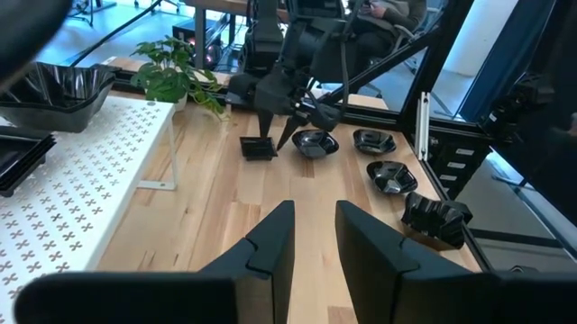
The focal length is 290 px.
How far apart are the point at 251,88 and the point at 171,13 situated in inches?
176.59

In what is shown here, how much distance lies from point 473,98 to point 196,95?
290.8cm

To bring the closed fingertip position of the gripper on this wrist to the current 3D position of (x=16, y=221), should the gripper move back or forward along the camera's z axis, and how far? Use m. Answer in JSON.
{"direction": "forward", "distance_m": 0.092}

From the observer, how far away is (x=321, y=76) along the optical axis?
40.2cm

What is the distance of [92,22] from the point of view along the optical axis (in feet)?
11.113

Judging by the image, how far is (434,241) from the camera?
1.364ft

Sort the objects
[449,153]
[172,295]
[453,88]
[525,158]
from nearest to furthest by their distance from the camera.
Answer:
1. [172,295]
2. [449,153]
3. [525,158]
4. [453,88]

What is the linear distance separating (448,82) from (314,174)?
11.826 ft

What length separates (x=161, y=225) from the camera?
1.255 ft

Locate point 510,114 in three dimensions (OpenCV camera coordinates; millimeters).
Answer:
(510, -117, 668)

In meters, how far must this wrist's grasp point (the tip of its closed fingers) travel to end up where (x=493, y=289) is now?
0.075

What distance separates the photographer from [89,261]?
18.8 centimetres

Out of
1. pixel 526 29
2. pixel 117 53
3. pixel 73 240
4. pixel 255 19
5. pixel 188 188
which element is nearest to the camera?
pixel 73 240

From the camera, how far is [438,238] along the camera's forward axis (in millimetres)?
412

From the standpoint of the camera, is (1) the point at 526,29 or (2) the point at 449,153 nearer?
(2) the point at 449,153

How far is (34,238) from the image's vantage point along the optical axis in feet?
0.633

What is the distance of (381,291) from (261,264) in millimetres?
29

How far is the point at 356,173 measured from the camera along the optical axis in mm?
544

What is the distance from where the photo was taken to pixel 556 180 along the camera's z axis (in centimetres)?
185.4

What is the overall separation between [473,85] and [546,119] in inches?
35.11

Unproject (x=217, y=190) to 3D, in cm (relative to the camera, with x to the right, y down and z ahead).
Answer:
(-11.2, 3.9, 44.9)

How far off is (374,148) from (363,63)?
2.189m

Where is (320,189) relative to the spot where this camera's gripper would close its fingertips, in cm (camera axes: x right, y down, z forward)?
(4.0, 2.2, 38.1)

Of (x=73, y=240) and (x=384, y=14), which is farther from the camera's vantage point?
(x=384, y=14)

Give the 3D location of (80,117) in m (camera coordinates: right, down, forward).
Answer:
(-0.201, -0.046, 0.277)

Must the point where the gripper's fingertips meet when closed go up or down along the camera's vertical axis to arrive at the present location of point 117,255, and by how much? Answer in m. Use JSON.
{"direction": "down", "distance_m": 0.087}

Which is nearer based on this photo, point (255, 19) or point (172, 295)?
point (172, 295)
